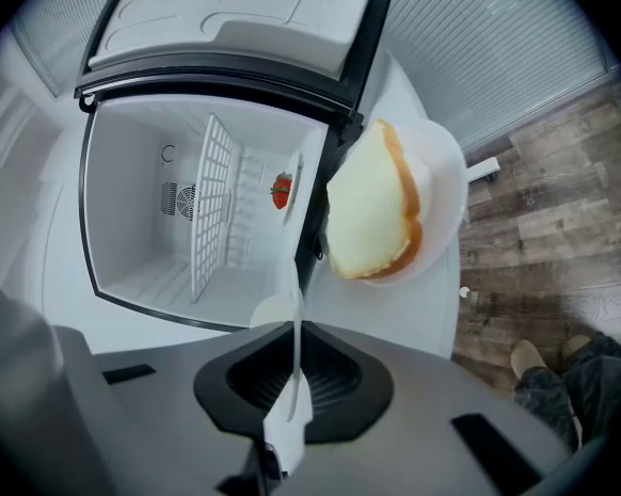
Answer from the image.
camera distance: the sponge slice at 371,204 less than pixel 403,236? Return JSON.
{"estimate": false}
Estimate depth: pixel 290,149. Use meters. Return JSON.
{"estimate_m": 0.326}
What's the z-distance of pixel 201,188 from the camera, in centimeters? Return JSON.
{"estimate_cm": 22.8}
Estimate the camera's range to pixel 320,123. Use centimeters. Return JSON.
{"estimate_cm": 20.0}
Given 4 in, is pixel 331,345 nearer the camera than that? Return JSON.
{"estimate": true}
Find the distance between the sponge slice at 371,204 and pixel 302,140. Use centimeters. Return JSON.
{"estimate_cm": 21.9}
